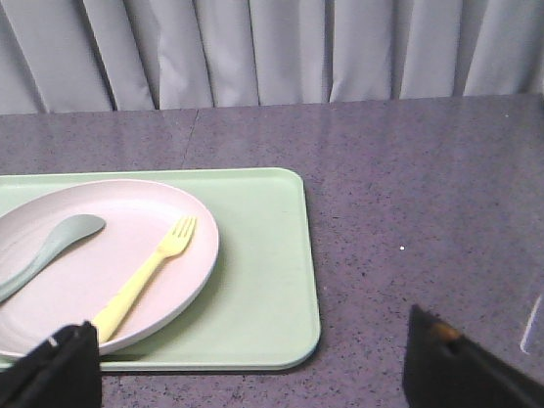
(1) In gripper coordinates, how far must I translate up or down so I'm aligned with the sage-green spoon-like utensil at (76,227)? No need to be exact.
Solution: 9 cm down.
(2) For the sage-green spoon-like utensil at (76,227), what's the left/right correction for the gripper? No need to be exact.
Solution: 16 cm left.
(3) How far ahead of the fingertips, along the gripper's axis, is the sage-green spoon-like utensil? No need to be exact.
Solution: 33 cm.
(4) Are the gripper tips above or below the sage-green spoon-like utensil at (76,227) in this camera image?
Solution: Below.
